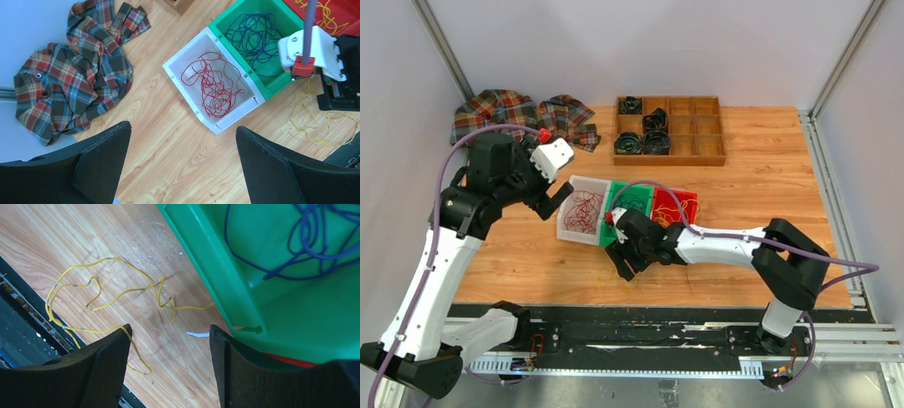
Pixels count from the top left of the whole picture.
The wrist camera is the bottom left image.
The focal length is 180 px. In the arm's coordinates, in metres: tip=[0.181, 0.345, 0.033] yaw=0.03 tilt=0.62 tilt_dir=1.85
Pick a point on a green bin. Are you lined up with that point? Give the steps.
Green bin: at (305, 318)
Going straight down, the gripper lands at: (175, 321)
Error right in the image: about 0.083 m
Error up in the image: about 0.025 m
Image right, in the arm's axes = (cos(yaw), sin(yaw)) = (cos(0.03), sin(0.03)) = (1.000, 0.030)
Image up, in the arm's axes = (-sin(yaw), cos(yaw)) = (-0.030, 1.000)
Move = error right * image right + error up * image up = 0.083 * (1.000, 0.030) + 0.025 * (-0.030, 1.000) = (0.082, 0.027) m
New position = tip + move = (0.181, 0.345) + (0.082, 0.027) = (0.263, 0.372) m
Length of the move = sqrt(0.082^2 + 0.027^2) = 0.086 m
Lined up (within 0.02 m)? 0.086 >= 0.02, so no
